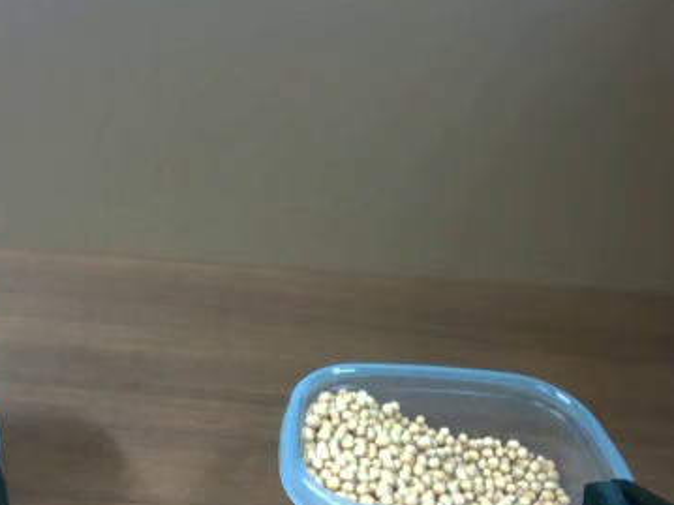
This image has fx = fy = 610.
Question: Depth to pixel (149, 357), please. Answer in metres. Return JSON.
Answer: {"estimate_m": 0.461}

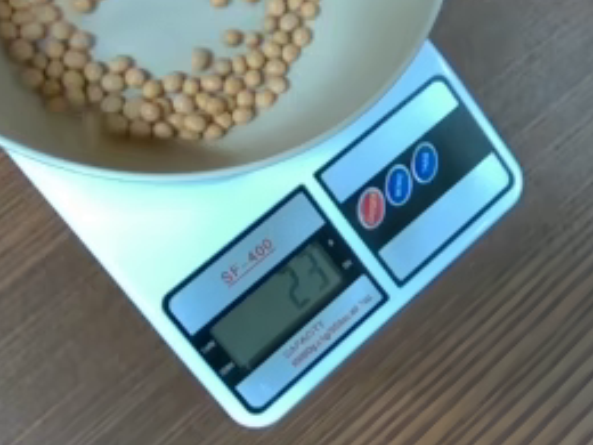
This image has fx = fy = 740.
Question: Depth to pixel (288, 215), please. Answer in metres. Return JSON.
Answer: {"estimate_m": 0.274}

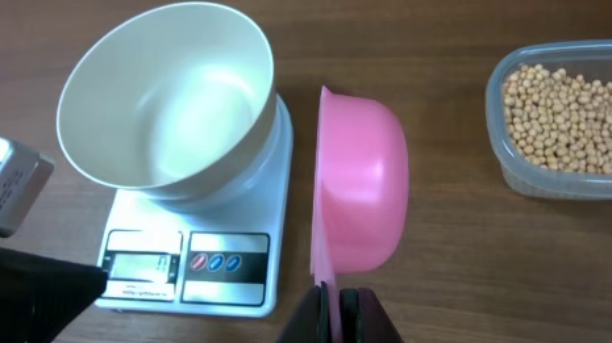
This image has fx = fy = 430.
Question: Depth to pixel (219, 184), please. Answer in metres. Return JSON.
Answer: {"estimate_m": 0.316}

